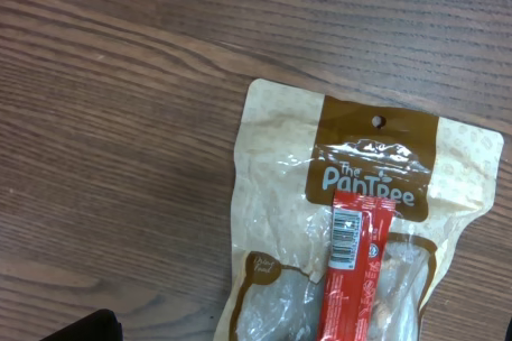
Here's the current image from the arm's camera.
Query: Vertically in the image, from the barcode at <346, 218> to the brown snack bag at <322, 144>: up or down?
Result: up
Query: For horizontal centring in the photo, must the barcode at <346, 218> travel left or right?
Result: left
